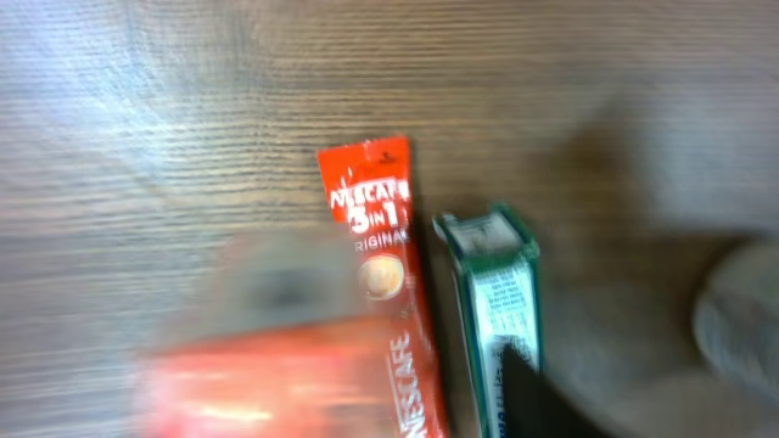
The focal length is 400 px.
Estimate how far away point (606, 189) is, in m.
0.16
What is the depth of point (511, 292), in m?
0.13
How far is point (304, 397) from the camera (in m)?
0.17
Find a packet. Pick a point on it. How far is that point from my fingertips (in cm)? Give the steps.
Where the fingertips would meet: at (386, 360), depth ≈ 9.5 cm
Packet: at (493, 247), depth ≈ 13.5 cm
Ahead = object depth - fingertip depth = 13.5 - 9.5 = 4.0 cm
Right of the fingertips ≈ 3.6 cm
Down from the fingertips ≈ -2.4 cm
Total distance = √(ahead² + right² + down²) = √(4.0² + 3.6² + (-2.4)²) = 5.9 cm
